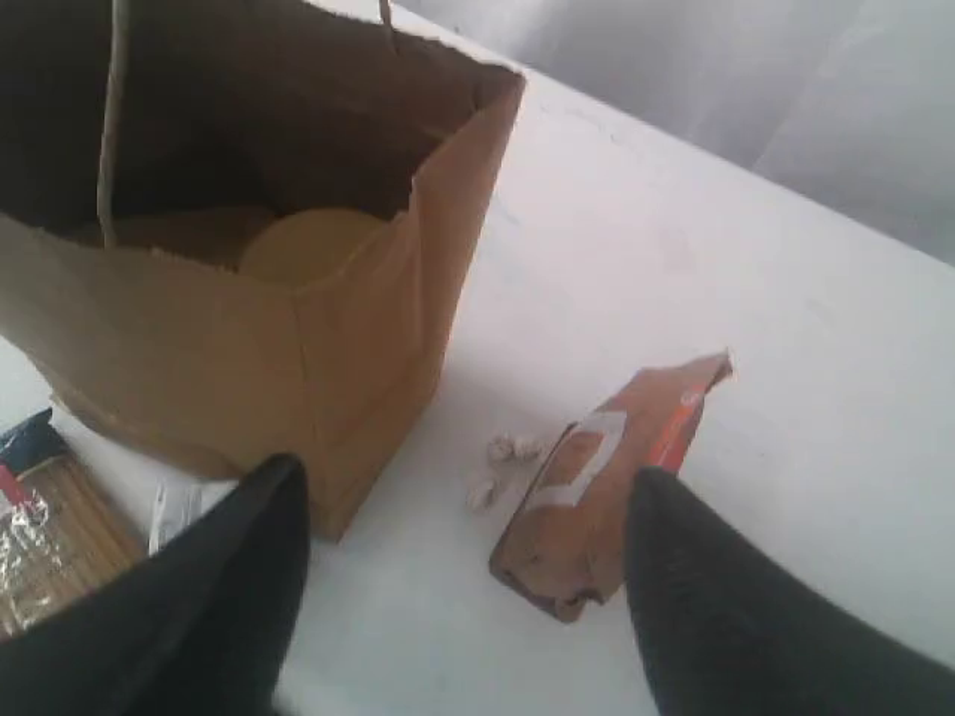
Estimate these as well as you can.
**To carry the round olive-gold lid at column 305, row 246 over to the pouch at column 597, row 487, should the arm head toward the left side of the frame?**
no

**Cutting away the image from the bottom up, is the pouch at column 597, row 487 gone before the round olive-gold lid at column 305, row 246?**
yes

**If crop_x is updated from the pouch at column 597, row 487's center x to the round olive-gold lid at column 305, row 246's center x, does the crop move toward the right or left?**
left

